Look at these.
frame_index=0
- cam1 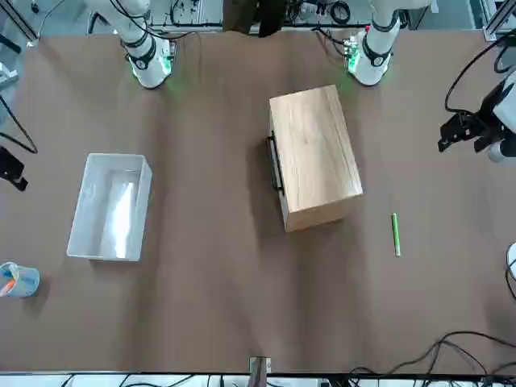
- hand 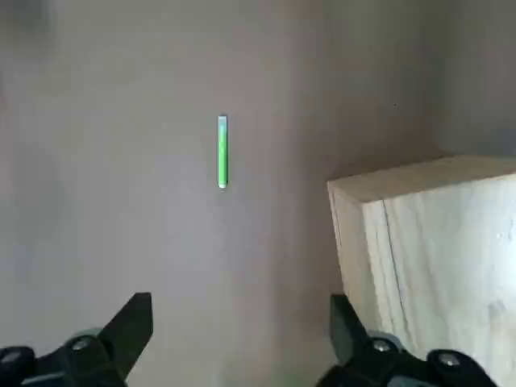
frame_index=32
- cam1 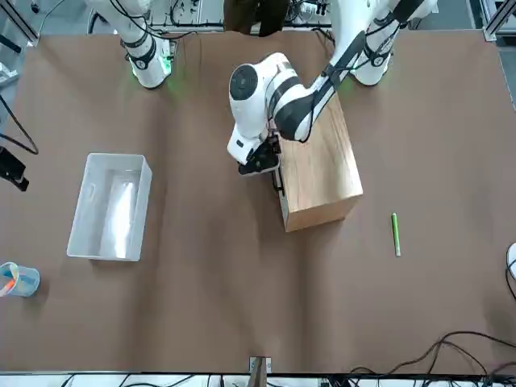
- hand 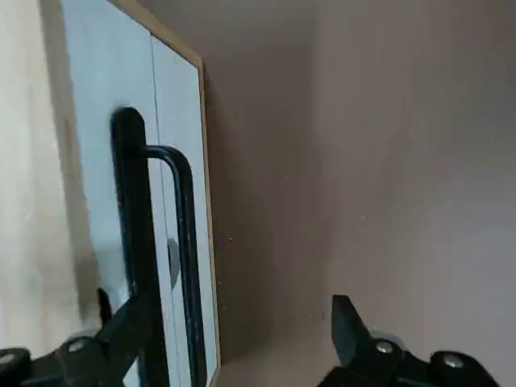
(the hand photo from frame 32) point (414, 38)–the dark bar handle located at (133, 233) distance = 28.9cm
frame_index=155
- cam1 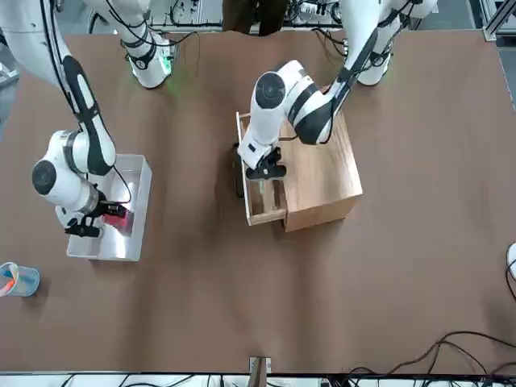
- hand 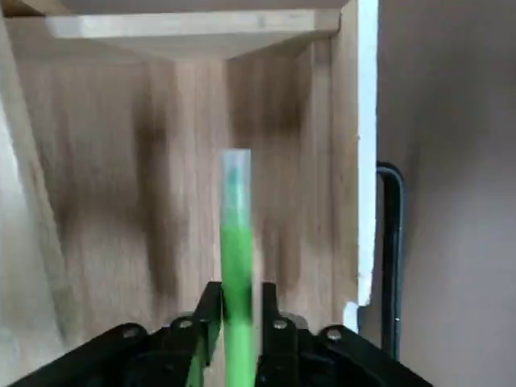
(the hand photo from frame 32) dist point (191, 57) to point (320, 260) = 23.3cm
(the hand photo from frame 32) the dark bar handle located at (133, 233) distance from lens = 15.9cm
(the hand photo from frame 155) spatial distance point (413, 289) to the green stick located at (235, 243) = 30.8cm
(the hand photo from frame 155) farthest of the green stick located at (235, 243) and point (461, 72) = point (461, 72)
